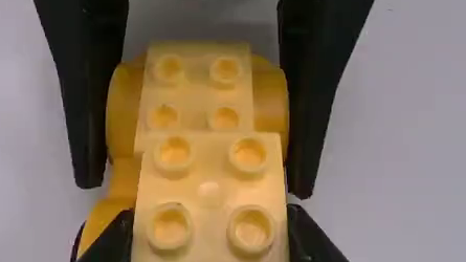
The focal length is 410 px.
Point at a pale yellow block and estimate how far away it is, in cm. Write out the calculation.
Position in the image: (198, 85)
Edge pixels: (140, 98), (253, 93)
Size in pixels = sqrt((253 - 140)**2 + (98 - 93)**2) = 113 px
True size ~ 3.2 cm
Distance = focal length * true size / size in pixels = 410 * 3.2 / 113 = 11.6 cm
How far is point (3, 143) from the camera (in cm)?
15.0
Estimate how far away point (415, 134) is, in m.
0.15
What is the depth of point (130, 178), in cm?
11.6
